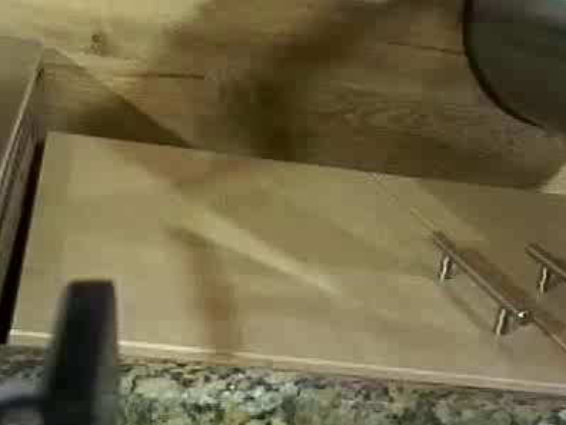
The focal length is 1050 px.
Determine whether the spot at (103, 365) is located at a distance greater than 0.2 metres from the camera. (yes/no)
No.
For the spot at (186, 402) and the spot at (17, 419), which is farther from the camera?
The spot at (186, 402) is more distant.
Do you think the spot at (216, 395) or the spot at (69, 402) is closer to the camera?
Looks like the spot at (69, 402).
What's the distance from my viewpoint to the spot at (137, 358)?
Roughly 0.544 metres.
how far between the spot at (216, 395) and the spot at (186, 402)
About 0.016 metres apart.
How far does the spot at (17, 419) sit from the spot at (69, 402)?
I get 0.010 metres.
